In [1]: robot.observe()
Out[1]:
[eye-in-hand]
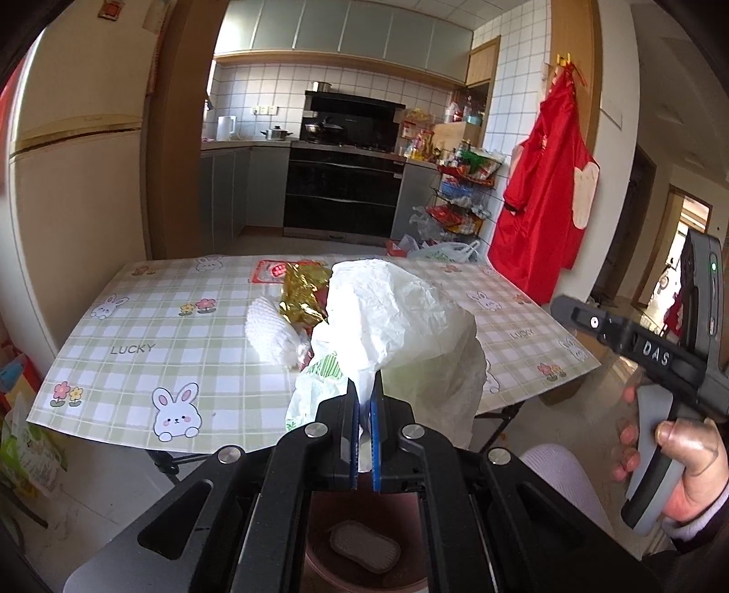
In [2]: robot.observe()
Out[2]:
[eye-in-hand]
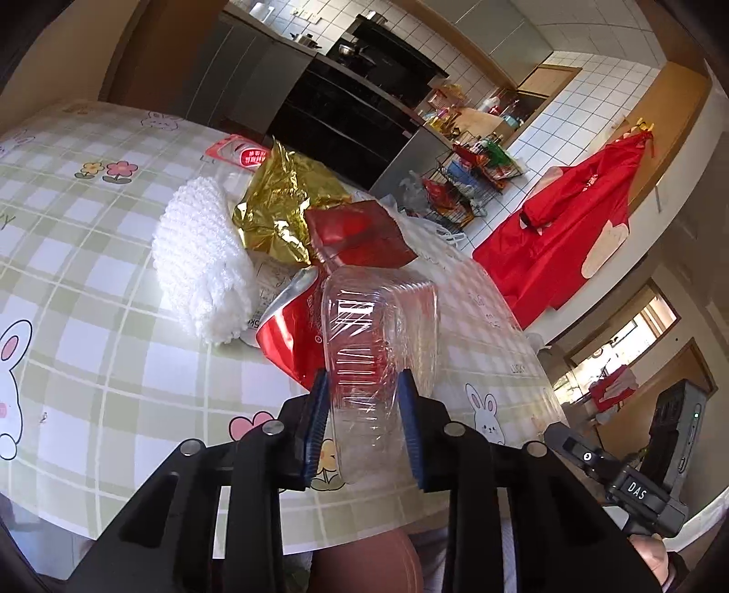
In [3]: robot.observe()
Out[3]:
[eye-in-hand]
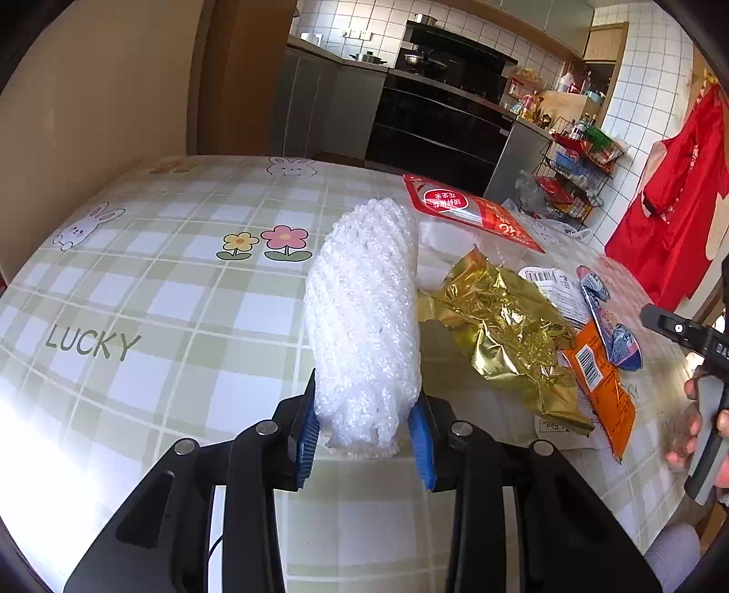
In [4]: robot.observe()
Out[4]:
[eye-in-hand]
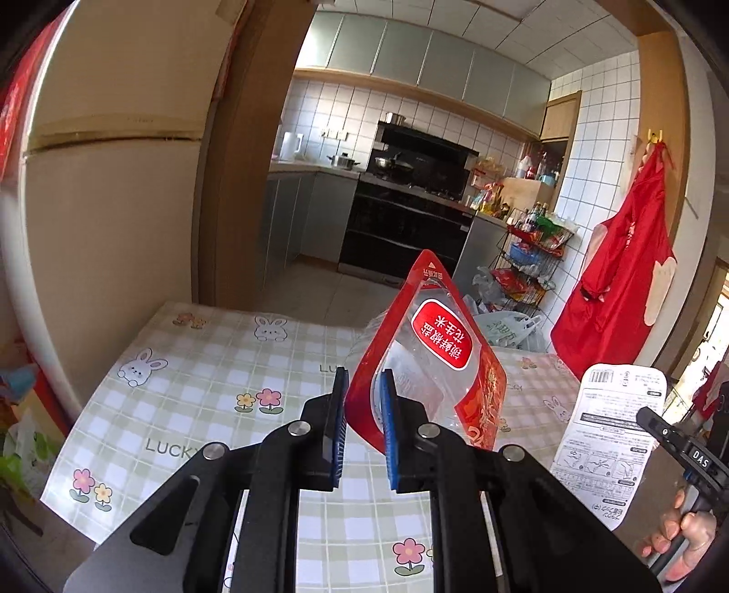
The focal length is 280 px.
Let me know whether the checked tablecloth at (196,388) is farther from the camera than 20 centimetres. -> yes
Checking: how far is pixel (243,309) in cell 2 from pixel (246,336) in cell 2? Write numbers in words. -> four centimetres
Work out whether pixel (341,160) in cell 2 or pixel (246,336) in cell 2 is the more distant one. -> pixel (341,160) in cell 2
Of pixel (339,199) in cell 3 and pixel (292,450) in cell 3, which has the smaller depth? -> pixel (292,450) in cell 3
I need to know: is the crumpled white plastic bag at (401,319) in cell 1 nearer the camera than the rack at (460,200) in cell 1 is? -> yes
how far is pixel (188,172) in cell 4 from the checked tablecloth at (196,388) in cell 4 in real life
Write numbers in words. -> fifty centimetres
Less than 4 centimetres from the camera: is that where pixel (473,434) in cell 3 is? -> no
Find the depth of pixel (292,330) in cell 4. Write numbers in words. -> sixty centimetres
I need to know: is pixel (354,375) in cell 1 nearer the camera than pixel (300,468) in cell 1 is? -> no
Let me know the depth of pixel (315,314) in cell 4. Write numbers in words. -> one hundred fifty-nine centimetres
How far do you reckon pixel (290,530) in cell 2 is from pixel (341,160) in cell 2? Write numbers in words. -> two hundred eleven centimetres
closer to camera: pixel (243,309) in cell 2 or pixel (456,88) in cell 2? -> pixel (243,309) in cell 2
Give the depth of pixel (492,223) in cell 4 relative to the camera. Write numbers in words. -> one hundred eighty-nine centimetres
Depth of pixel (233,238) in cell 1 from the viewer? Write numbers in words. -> one hundred eighty-three centimetres
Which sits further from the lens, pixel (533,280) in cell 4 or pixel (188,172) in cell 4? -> pixel (533,280) in cell 4
